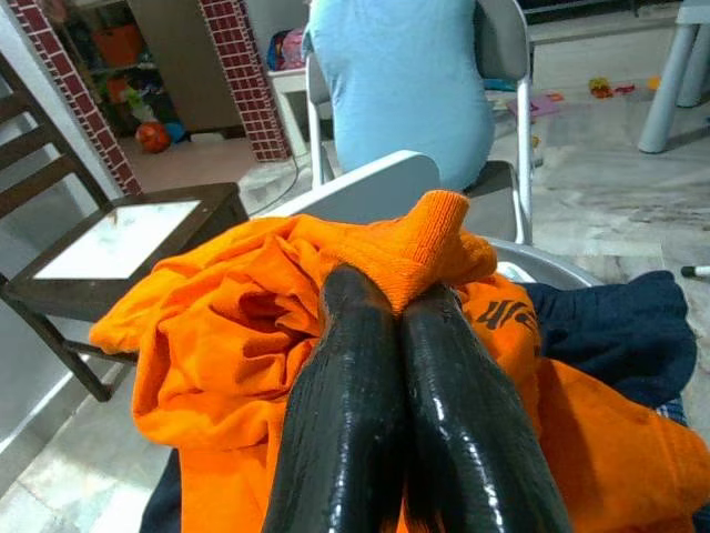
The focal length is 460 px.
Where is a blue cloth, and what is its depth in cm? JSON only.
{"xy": [397, 61], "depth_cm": 78.8}
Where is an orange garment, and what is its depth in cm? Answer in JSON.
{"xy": [220, 321], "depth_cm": 20.3}
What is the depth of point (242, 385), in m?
0.199
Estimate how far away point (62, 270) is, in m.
0.898
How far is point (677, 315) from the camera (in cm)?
29.5
